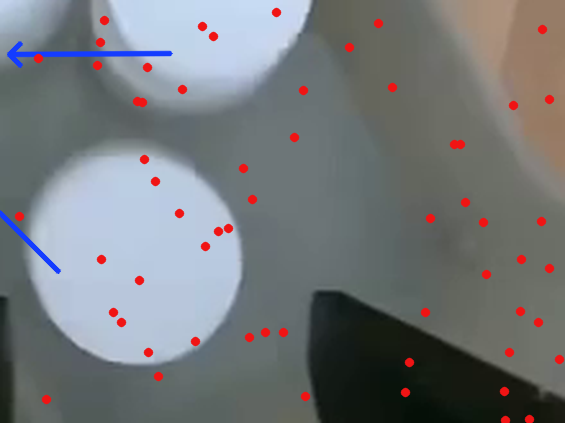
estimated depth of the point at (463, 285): 24 centimetres
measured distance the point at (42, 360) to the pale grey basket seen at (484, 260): 12 centimetres
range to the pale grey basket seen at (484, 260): 23 centimetres
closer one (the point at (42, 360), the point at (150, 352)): the point at (150, 352)
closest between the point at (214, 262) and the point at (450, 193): the point at (214, 262)
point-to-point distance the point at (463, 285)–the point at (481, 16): 7 centimetres
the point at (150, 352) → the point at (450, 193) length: 12 centimetres
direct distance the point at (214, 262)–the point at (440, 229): 11 centimetres
